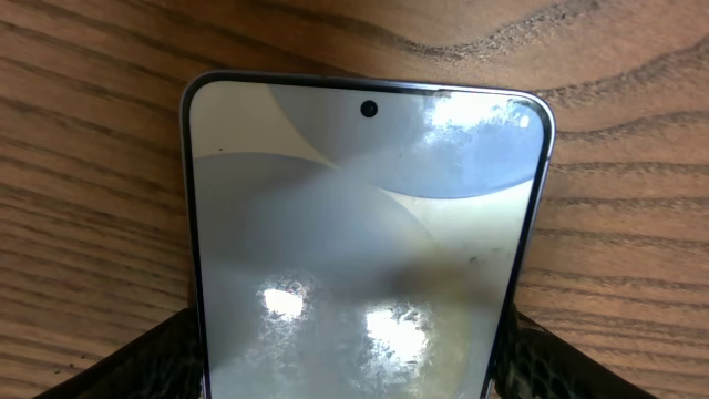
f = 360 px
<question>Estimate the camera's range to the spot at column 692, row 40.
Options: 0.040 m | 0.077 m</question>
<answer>0.077 m</answer>
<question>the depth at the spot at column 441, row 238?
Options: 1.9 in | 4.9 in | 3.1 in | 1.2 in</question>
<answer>3.1 in</answer>
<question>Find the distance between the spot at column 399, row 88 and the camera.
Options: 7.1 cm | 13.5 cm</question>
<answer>7.1 cm</answer>
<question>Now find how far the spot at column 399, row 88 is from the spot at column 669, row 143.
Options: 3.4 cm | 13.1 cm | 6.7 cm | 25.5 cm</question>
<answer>6.7 cm</answer>
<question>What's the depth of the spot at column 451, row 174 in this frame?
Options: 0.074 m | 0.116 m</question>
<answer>0.074 m</answer>
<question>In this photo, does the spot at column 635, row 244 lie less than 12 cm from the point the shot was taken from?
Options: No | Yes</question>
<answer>Yes</answer>
